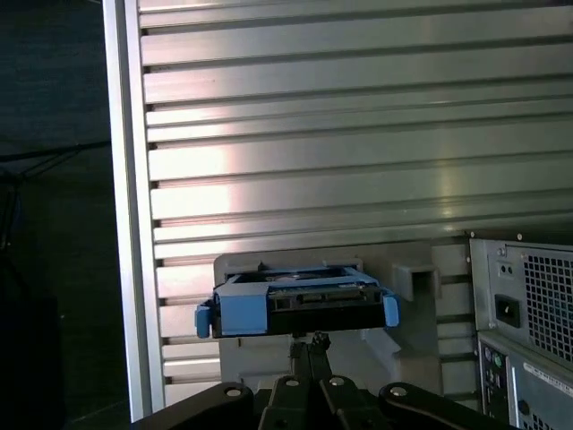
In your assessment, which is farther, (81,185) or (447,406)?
(81,185)

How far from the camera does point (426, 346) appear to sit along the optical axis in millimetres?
352

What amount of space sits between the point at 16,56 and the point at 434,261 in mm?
1521

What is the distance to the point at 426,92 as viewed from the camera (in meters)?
0.361

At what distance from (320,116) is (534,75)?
227mm

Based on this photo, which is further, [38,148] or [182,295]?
[38,148]

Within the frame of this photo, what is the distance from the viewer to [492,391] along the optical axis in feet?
1.075

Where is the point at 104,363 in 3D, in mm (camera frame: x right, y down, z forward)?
(-609, 482, 1171)

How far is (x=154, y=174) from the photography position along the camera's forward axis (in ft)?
1.184

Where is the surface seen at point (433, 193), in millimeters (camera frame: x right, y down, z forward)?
(150, -26, 360)

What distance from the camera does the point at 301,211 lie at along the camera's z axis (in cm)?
36.0

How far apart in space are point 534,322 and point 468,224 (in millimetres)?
111

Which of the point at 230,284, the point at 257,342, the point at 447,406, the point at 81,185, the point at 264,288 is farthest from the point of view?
the point at 81,185

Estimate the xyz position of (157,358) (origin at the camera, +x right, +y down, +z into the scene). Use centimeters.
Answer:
(-13.1, 14.1, 35.6)

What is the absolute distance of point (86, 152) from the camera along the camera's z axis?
1186mm

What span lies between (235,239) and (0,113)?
132.7 cm

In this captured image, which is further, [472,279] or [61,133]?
[61,133]

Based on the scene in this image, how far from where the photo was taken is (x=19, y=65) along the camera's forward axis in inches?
48.11

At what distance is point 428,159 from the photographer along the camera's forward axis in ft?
1.183

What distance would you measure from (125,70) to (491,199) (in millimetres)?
401

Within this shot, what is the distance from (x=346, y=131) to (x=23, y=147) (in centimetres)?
129.4

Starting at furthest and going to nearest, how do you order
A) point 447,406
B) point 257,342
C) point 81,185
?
1. point 81,185
2. point 257,342
3. point 447,406

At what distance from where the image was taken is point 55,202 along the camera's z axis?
1182 millimetres
